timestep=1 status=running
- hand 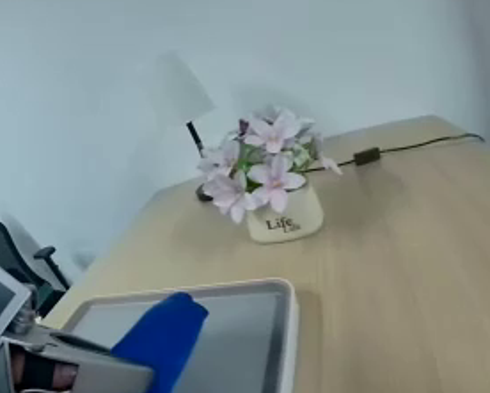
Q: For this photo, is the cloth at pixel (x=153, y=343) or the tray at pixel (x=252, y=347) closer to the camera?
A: the cloth
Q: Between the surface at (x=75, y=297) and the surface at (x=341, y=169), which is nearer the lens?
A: the surface at (x=75, y=297)
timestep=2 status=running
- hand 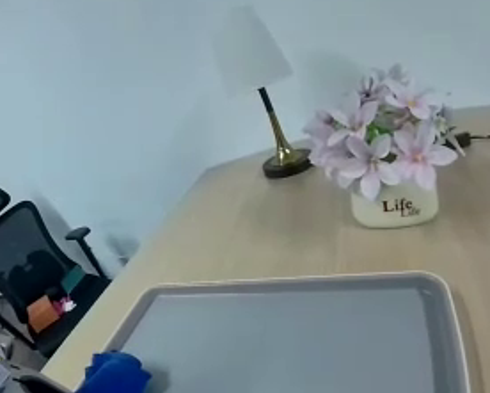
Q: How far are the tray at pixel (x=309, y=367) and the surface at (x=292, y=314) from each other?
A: 7.0 centimetres
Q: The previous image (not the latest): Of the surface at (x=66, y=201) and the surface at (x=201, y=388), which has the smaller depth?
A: the surface at (x=201, y=388)
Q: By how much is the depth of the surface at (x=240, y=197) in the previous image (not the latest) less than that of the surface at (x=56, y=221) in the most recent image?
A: 99.8 centimetres
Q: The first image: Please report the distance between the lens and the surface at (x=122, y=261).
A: 58.5 centimetres
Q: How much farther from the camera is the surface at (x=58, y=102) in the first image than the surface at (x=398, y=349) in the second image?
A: 77.2 centimetres
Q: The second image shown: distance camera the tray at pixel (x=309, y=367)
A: 21.4 centimetres
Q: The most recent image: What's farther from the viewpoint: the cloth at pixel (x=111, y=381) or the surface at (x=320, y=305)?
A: the surface at (x=320, y=305)
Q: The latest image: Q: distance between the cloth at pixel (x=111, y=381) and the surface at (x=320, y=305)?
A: 23.9 centimetres
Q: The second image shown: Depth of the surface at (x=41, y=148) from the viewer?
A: 116.6 centimetres
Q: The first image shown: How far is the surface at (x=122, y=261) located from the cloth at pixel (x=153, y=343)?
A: 45.4 centimetres
